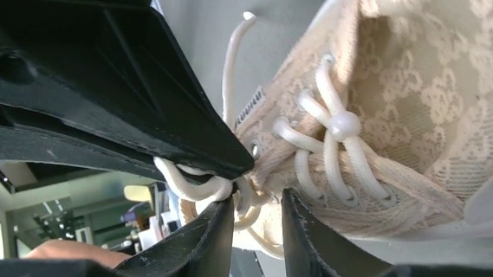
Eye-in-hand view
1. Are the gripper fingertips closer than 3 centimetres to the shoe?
no
